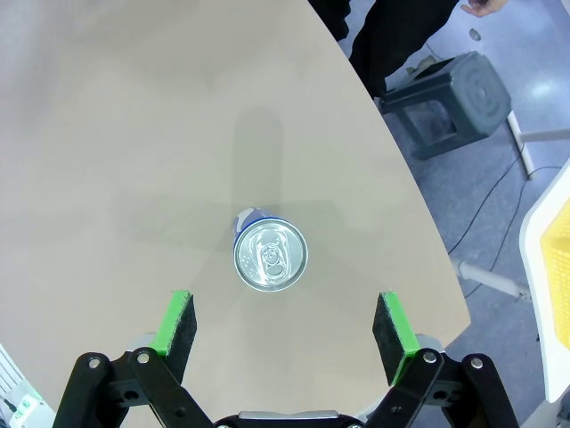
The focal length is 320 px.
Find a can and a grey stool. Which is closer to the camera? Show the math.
Can: pixel (270, 247), depth ≈ 22.2 cm
Grey stool: pixel (464, 82), depth ≈ 86.9 cm
Depths: 22.2 < 86.9
Closer: can
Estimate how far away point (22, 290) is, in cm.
30.2
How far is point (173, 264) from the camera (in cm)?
33.6
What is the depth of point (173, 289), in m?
0.338
